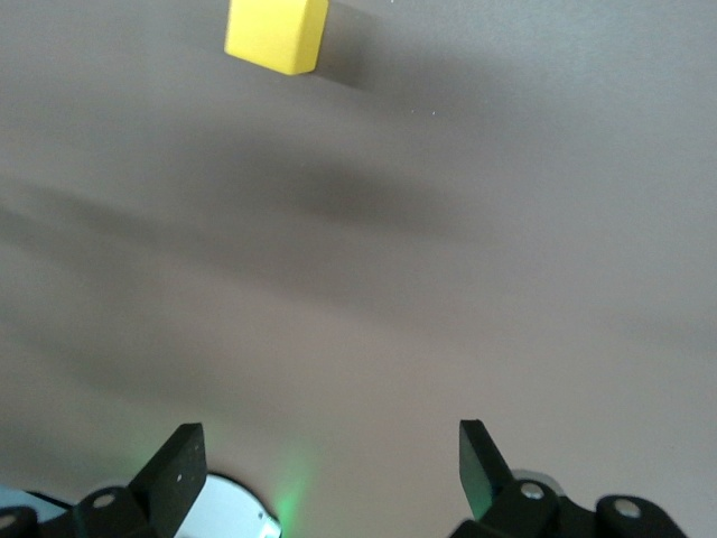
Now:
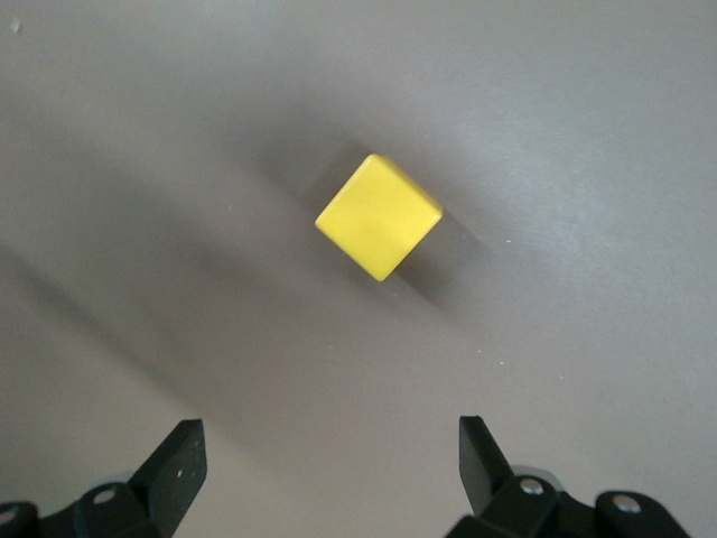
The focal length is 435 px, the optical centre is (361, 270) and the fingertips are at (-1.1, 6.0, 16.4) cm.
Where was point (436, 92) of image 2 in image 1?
out of view
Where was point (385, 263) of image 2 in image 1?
[290, 58]
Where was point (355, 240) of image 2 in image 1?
[260, 49]
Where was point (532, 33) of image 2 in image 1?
out of view
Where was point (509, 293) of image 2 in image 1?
[414, 49]
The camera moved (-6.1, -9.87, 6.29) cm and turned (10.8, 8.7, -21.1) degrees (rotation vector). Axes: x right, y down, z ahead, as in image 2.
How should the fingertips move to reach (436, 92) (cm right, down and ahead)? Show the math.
Match in image 1: out of view, so can't triangulate
Depth ≈ 25.9 cm
Right of the camera = (x - centre x) * depth / focal length = (436 - 361) * 25.9 / 435 = 4.5 cm
Down from the camera = (y - centre y) * depth / focal length = (92 - 270) * 25.9 / 435 = -10.6 cm
Offset = (right, down, depth) - fingertips = (4.5, -10.6, 25.9) - (-1.1, 6.0, 16.4) = (5.6, -16.6, 9.5) cm
Would the fingertips close on that exact spot? no
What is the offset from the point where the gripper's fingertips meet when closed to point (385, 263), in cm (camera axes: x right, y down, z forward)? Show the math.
Match in image 1: (290, 58)
Lens distortion: small
Corrected for the turn = (290, 58) rotated by (-10.8, -8.7, 21.1) degrees = (293, 125)
Parallax in y = 125 - 263 = -138 px
Pixels from centre = 125 - 270 = -145 px
Depth = (focal length * move down - pixels from centre * move ahead) / parallax = (435 * (-9.87) - (-145) * 6.29) / (-138) = (-4293.45 - (-912.05)) / (-138) = -3381.4 / (-138) = 24.5 cm
Right of the camera = (x - centre x) * depth / focal length = (385 - 361) * 24.5 / 435 = 1.4 cm
Down from the camera = (y - centre y) * depth / focal length = (263 - 270) * 24.5 / 435 = -0.4 cm
Offset = (right, down, depth) - fingertips = (1.4, -0.4, 24.5) - (-1.1, 6.0, 16.4) = (2.5, -6.4, 8.1) cm
Would the fingertips close on that exact spot? no
